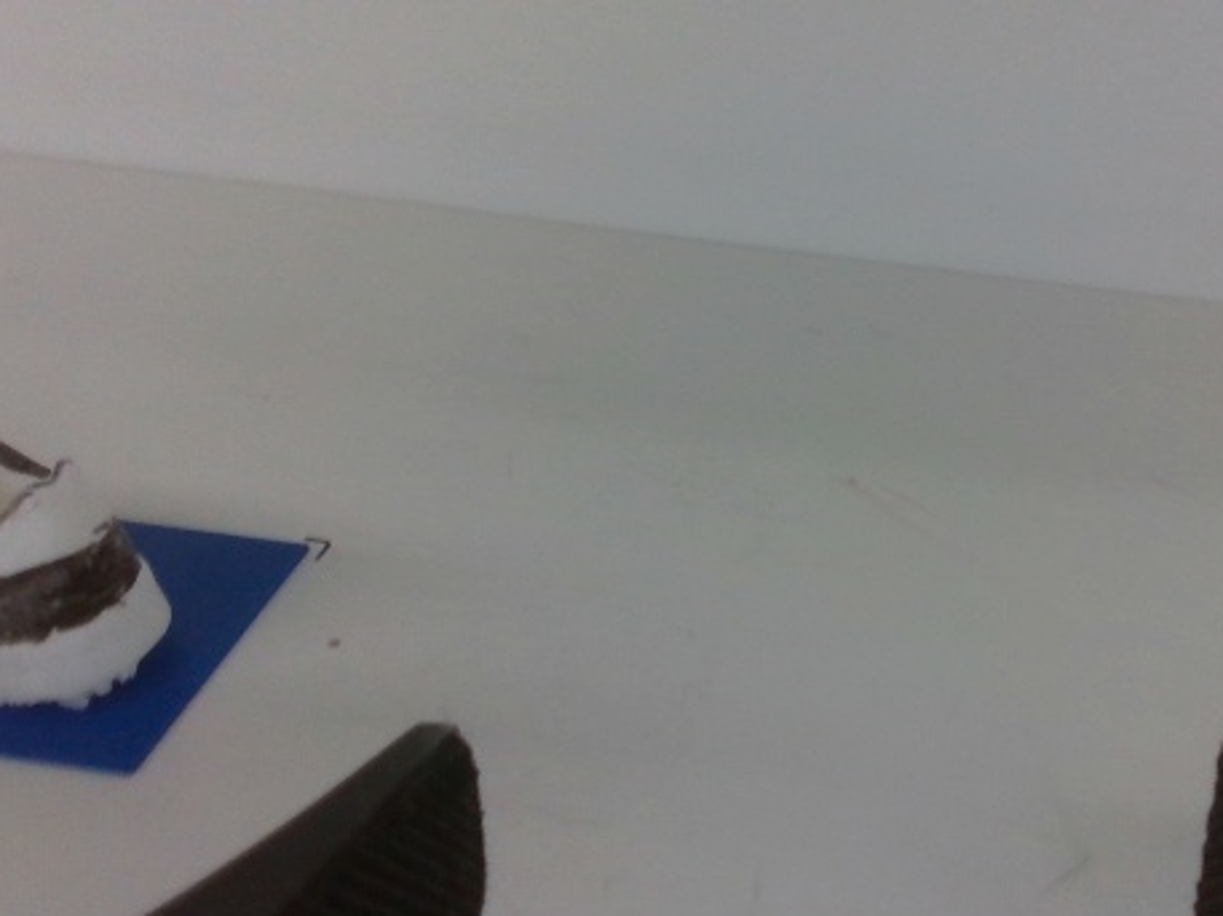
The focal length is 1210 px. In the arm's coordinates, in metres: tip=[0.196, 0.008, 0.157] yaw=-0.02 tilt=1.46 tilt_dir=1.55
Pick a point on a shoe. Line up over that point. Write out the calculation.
Shoe: at (46, 593)
Going straight down, the gripper lands: below the picture
Offset right in the picture ≈ -0.193 m
Offset up in the picture ≈ 0.169 m
Picture right, in the arm's axes = (cos(yaw), sin(yaw)) = (cos(-0.02), sin(-0.02)) = (1.000, -0.020)
Picture up, in the arm's axes = (-sin(yaw), cos(yaw)) = (0.020, 1.000)
Move = offset right · picture right + offset up · picture up = -0.193 · (1.000, -0.020) + 0.169 · (0.020, 1.000) = (-0.190, 0.173) m
New position = tip + move = (0.196, 0.008) + (-0.190, 0.173) = (0.006, 0.181) m
Length of the move = √((-0.190)² + 0.173²) = 0.257 m
Already lined up (within 0.02 m)? 0.257 ≥ 0.02, so no
